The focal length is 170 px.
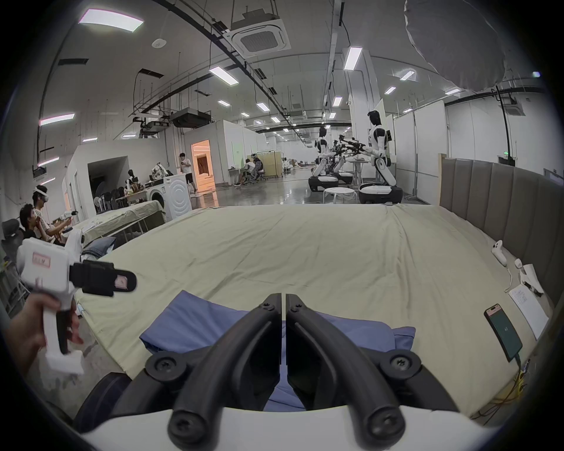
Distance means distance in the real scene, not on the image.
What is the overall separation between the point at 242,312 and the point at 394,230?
0.648 m

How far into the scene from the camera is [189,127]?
591.2 centimetres

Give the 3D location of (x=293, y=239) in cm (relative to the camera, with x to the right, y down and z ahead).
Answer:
(4.3, 5.0, 61.5)

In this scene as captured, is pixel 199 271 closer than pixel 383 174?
Yes

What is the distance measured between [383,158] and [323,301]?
2.659 meters

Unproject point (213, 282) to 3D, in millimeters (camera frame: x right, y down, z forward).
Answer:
(-182, 150, 404)

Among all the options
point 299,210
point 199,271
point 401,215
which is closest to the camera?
point 199,271

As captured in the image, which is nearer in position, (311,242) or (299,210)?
(311,242)

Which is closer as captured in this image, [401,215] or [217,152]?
[401,215]

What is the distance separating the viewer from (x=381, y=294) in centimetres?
30.9

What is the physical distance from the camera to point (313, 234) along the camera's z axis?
642 mm

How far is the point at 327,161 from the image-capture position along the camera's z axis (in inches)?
149.47

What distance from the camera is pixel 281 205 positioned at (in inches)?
44.53

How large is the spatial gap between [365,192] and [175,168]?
25.269ft

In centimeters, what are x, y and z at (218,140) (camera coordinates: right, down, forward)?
(-287.3, -383.2, 656.6)

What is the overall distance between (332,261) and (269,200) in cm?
334.8

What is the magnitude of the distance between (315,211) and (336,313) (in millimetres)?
706

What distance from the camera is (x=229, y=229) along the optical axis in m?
0.775

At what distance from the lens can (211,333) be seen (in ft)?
0.813

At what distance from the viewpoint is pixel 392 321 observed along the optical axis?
236 mm

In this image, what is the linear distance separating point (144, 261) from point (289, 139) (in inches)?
308.01

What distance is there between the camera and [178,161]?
21.232 feet

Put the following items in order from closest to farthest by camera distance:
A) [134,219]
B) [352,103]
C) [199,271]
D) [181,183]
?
[199,271] < [134,219] < [181,183] < [352,103]
